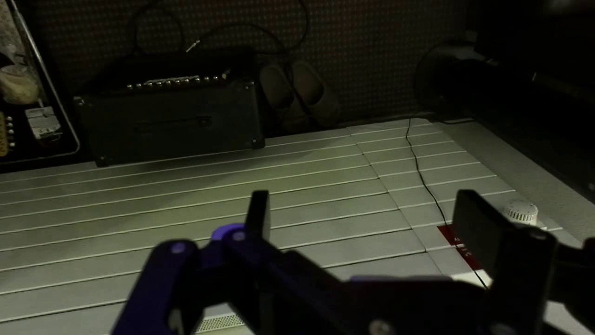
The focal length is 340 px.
- Tell me if the amplifier is wider than 70 centimeters. Return a boolean.
= False
